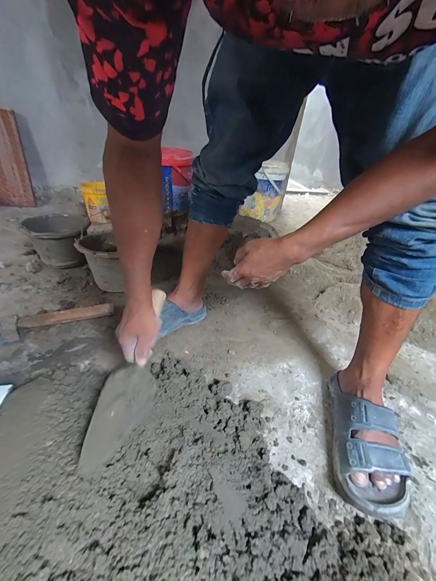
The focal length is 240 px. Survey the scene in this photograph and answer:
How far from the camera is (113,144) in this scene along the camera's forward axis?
311mm

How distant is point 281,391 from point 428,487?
0.906 ft

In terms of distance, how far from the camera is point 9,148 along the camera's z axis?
1.380 metres

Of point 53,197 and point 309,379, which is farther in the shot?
point 53,197

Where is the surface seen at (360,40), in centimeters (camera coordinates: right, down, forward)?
(11.9, -20.9, 19.8)

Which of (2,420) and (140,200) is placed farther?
(2,420)

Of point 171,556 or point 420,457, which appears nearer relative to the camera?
point 171,556

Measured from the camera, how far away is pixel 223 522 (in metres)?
0.315

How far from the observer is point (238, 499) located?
1.090ft

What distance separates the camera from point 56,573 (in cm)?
27.6

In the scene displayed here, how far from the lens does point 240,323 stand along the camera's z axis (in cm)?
72.7

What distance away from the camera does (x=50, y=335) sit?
2.016ft

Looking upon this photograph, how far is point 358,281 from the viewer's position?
34.89 inches

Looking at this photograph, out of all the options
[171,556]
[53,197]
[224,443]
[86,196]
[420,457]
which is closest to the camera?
[171,556]

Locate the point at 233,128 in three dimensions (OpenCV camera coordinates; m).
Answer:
(0.028, -0.299, 0.435)

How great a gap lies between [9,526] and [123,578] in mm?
160

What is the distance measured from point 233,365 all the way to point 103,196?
127.9 centimetres

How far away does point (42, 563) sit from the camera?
10.99 inches

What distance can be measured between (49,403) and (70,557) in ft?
0.741

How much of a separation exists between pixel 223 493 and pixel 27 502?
0.264 m

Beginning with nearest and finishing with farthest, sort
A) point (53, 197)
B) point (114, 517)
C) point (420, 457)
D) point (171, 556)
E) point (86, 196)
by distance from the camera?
point (171, 556), point (114, 517), point (420, 457), point (86, 196), point (53, 197)

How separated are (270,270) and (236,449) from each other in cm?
30.3

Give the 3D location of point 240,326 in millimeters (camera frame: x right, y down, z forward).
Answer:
(69, 109, 717)
